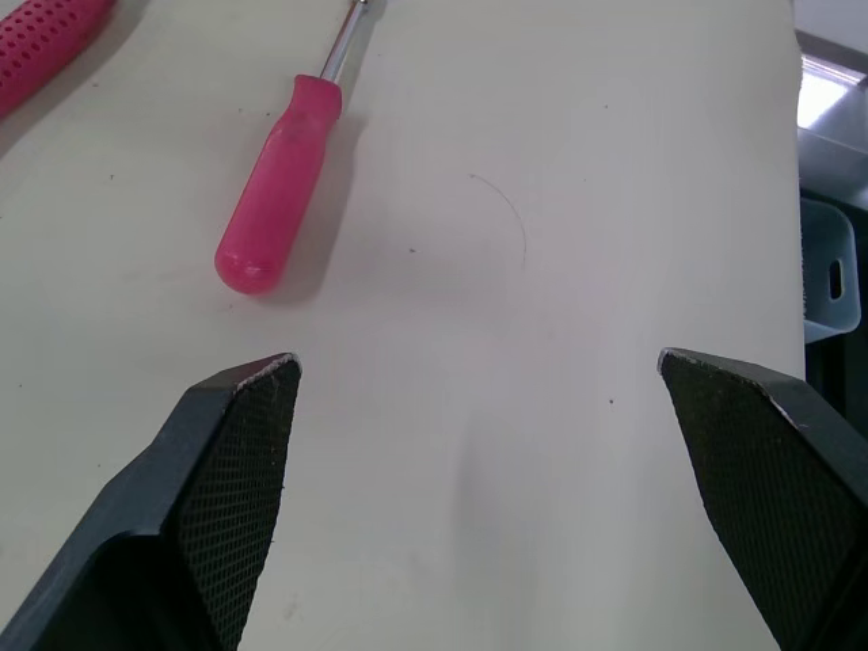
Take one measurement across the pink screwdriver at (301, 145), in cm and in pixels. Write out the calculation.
Actual span ≈ 1.9 cm
Endpoints: (271, 134), (324, 154)
Span in the image = √((324 - 271)² + (154 - 134)²) = 57 px
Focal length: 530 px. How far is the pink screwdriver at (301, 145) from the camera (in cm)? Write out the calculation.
Depth = focal length · actual span / span in the image = 530 · 1.9 / 57 = 17.7 cm
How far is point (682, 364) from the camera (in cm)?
9.3
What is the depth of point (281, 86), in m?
0.20
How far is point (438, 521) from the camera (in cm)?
15.0
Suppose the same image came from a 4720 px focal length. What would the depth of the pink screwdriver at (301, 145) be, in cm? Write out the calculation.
Depth = focal length · actual span / span in the image = 4720 · 1.9 / 57 = 157.3 cm
